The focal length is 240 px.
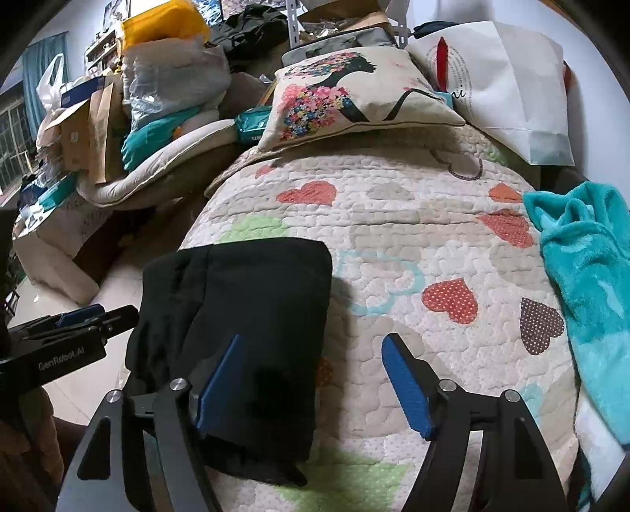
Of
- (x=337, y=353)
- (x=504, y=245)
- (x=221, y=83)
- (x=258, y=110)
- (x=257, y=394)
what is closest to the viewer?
(x=257, y=394)

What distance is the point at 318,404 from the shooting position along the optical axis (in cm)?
17.0

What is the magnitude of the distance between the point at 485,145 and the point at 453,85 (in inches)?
6.47

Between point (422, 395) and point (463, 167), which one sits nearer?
point (422, 395)

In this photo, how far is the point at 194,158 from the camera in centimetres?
46.3

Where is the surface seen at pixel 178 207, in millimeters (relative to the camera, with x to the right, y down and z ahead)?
(-733, -350, 1158)

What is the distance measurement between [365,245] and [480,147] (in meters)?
0.431

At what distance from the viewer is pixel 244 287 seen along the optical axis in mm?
176

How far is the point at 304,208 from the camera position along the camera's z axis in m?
0.339

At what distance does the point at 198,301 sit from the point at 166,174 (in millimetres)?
457

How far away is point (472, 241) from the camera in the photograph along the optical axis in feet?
0.867

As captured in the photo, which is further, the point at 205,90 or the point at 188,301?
the point at 205,90

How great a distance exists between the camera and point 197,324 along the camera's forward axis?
0.158 metres

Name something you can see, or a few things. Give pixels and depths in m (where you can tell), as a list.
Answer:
- floral cushion (354, 91): 0.334 m
- teal fleece cloth (583, 276)
- white paper bag (508, 87)

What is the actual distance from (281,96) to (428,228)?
14.82 inches

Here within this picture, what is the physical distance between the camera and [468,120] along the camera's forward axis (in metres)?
0.412

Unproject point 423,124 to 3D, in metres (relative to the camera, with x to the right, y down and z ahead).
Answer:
(0.194, -0.257, 0.334)

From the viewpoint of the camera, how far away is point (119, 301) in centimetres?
74.0
